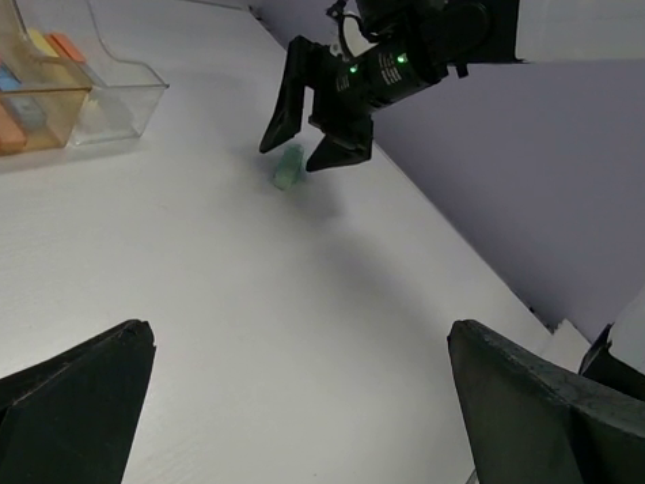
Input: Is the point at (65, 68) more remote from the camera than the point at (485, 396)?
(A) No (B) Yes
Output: B
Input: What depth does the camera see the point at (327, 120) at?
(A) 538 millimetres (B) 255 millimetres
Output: A
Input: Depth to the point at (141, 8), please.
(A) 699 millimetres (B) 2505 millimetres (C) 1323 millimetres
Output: A
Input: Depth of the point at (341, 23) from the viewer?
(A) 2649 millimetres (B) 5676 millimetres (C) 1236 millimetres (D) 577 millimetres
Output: D
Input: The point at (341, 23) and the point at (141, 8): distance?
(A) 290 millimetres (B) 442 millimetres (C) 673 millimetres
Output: A
